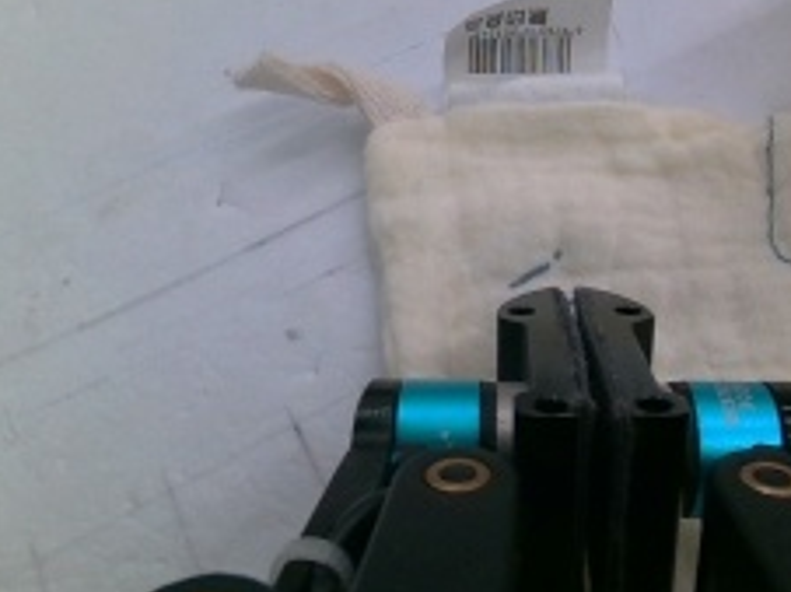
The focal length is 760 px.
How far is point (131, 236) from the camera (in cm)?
12.9
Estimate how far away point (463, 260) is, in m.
0.11
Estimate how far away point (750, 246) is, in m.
0.13
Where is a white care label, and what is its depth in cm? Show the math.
Position in the image: (540, 33)
Endpoints: (447, 42), (608, 33)
Size in pixels = sqrt((608 - 447)**2 + (42 - 33)**2) = 161 px
Actual size ~ 3.0 cm
Distance = focal length * actual size / size in pixels = 760 * 3.0 / 161 = 14.2 cm
